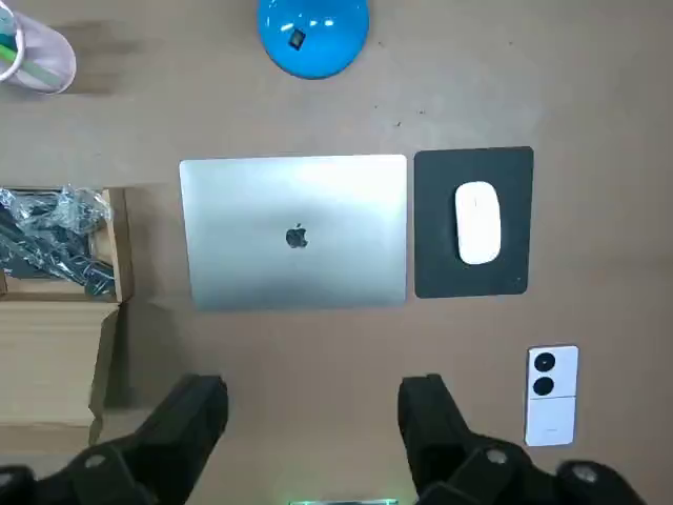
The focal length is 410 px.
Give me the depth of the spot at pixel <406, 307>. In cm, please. Approx. 59.5 cm.
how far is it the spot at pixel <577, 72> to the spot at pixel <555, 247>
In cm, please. Approx. 23.5 cm.
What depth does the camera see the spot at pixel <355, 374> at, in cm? Approx. 61.5 cm.
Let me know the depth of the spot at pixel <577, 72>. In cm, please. Approx. 53.0 cm.
